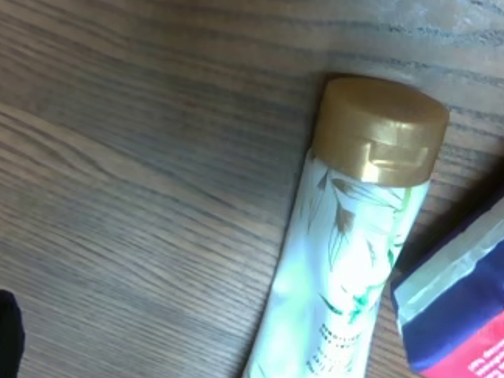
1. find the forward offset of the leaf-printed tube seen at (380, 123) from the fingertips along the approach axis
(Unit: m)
Around 0.09m.
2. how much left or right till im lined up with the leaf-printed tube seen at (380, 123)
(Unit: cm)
Right: 3cm.
